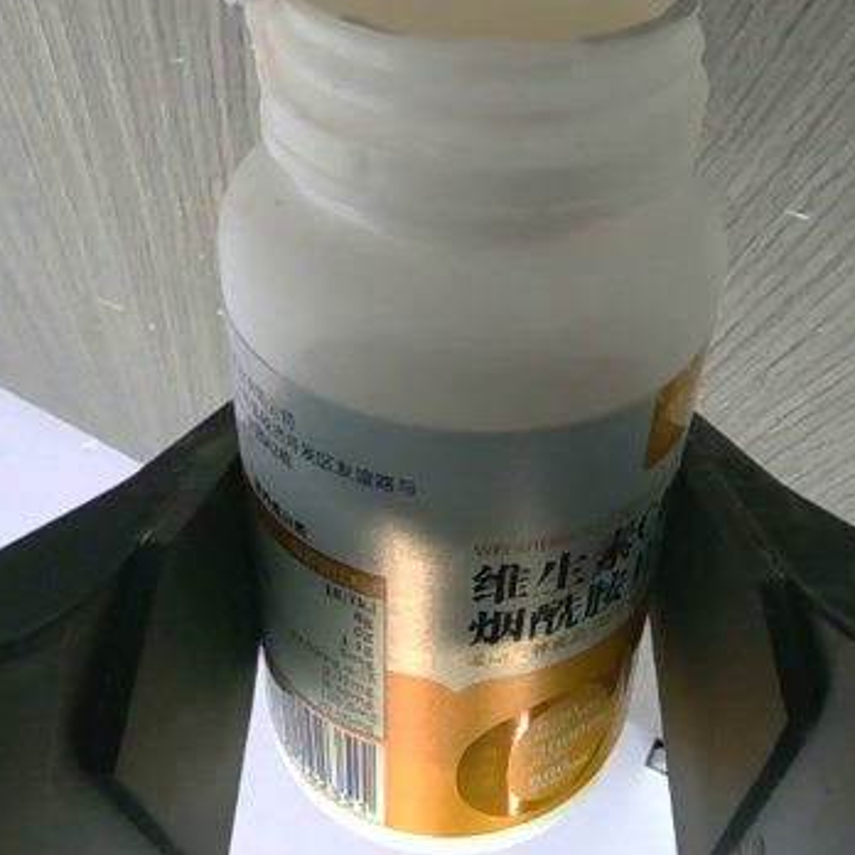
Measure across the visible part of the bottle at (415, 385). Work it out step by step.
Actual span ~ 4.3 cm
Opposite edges: (236, 404), (701, 355)
Span in the image = sqrt((701 - 236)**2 + (404 - 355)**2) = 468 px
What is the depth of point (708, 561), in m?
0.10
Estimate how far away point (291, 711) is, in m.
0.12
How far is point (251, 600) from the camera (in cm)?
11.7
